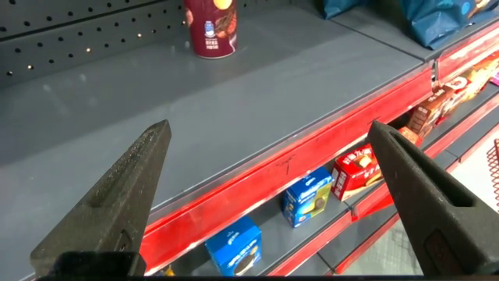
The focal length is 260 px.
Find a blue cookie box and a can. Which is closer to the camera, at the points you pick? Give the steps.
Blue cookie box: pixel (232, 243), depth ≈ 44.0 cm
Can: pixel (210, 14), depth ≈ 30.3 cm
Comparison: 30.3 < 44.0
Closer: can
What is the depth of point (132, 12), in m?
0.34
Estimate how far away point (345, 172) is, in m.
0.60
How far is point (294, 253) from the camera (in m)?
0.56
